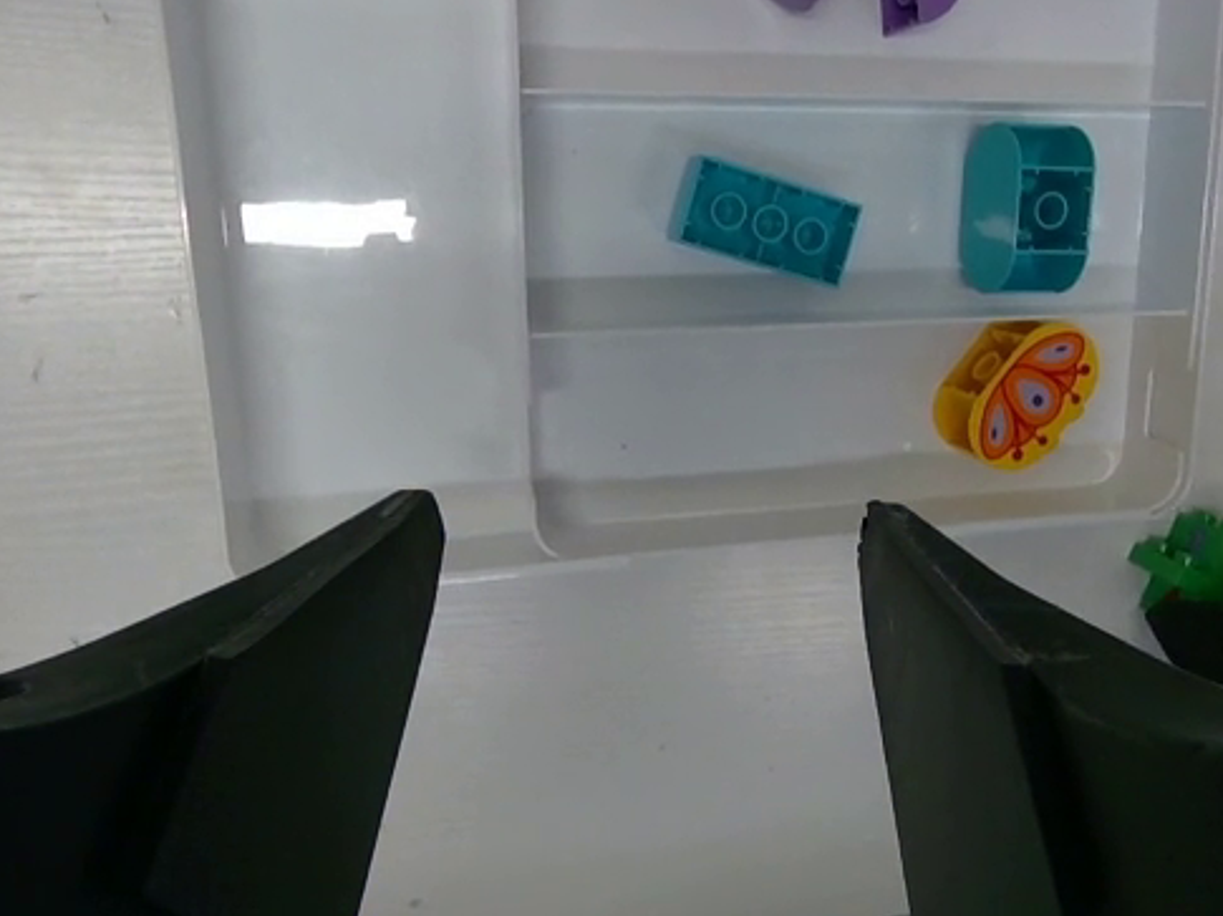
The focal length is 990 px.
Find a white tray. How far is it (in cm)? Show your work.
Location: (460, 34)
Endpoints: (185, 180), (1211, 180)
Apparent span = 1211 - 185 = 1026 px
True span ~ 37.6 cm
Distance = focal length * true span / apparent span = 990 * 37.6 / 1026 = 36.3 cm
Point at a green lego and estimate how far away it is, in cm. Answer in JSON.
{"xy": [1216, 561], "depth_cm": 42.7}
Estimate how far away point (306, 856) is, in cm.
10.0
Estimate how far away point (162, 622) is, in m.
0.094
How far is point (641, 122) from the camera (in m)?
0.361
